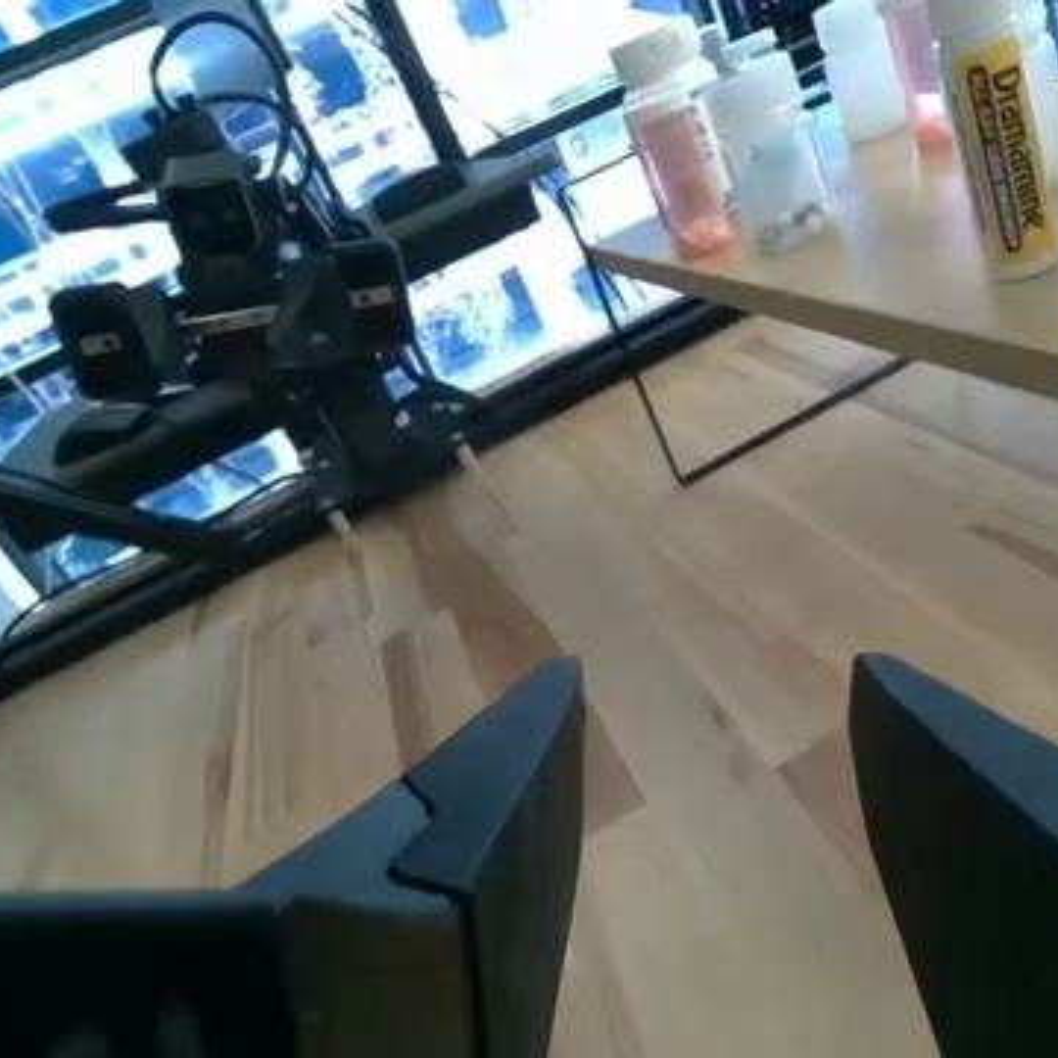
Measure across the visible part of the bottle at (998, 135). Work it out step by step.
Actual size: about 1.8 cm
Endpoints: (958, 144), (1036, 128)
Size in pixels = sqrt((1036 - 958)^2 + (144 - 128)^2) = 80 px
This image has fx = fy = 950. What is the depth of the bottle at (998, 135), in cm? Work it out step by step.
Depth = focal length * actual size / size in pixels = 950 * 1.8 / 80 = 21.4 cm
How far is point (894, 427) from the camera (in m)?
0.52
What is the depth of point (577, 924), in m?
0.31
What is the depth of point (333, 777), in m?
0.44
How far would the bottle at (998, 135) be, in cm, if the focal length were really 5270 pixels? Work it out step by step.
Depth = focal length * actual size / size in pixels = 5270 * 1.8 / 80 = 118.6 cm
